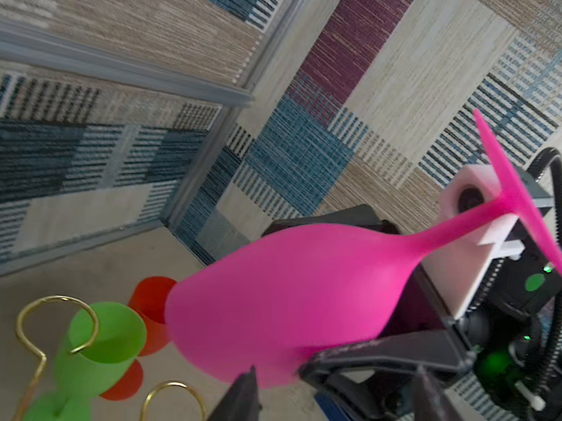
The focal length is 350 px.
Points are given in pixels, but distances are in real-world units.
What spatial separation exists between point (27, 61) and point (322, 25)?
538 mm

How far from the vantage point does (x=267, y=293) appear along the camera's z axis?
0.159 meters

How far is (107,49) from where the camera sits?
1.779 feet

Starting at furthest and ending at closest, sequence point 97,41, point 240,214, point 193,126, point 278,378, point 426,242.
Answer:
point 240,214 > point 193,126 > point 97,41 > point 278,378 > point 426,242

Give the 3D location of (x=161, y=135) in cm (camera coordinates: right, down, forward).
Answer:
(-24.2, -14.8, 77.3)

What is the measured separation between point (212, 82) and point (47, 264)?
41.9 cm

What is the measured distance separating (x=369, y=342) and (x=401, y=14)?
0.693 meters

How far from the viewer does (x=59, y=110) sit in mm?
564

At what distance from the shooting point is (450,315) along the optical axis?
0.198 meters

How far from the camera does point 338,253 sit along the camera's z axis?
0.509 feet

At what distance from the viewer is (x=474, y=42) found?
60.9 cm

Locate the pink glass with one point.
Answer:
(287, 307)

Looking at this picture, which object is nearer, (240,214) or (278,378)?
(278,378)

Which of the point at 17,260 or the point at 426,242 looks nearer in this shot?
the point at 426,242

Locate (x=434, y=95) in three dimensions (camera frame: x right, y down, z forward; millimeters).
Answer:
(312, -221, 659)

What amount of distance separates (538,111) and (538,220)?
62.7 centimetres

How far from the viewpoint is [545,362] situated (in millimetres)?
244

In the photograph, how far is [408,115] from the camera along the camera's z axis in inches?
27.17
